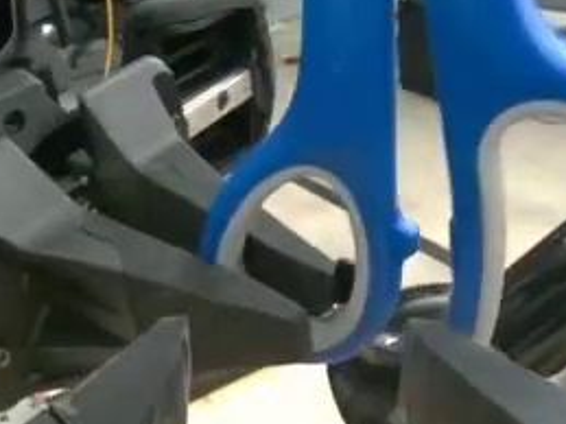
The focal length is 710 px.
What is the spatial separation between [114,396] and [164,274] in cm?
5.9

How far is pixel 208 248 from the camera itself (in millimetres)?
143

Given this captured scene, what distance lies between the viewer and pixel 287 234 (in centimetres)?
14.9

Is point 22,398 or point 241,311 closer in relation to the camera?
point 241,311

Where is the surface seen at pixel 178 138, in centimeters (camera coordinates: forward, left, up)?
(17.0, 2.5, 1.7)

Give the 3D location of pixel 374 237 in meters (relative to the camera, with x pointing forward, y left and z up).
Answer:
(0.122, -0.015, -0.004)

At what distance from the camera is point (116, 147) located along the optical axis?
16.2cm

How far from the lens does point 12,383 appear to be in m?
0.15

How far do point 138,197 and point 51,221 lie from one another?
29 mm

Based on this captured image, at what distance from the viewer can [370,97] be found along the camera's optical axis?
11.2cm

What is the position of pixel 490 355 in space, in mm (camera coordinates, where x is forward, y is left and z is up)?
(93, -27, -19)

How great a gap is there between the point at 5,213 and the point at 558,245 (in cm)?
26.2

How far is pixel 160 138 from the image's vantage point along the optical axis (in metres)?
0.17

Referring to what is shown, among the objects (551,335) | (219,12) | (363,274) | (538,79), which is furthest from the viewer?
(551,335)

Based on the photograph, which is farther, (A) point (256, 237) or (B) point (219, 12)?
(B) point (219, 12)

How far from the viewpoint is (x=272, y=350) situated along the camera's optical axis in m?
0.13

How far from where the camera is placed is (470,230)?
0.390ft

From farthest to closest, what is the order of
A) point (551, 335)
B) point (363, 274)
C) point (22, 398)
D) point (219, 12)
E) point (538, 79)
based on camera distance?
point (551, 335)
point (219, 12)
point (22, 398)
point (363, 274)
point (538, 79)

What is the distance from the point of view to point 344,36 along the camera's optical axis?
0.356 ft

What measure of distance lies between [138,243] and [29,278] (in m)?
0.03

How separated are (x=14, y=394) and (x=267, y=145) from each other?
0.08m

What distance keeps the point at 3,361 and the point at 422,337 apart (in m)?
0.09

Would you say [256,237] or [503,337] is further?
[503,337]
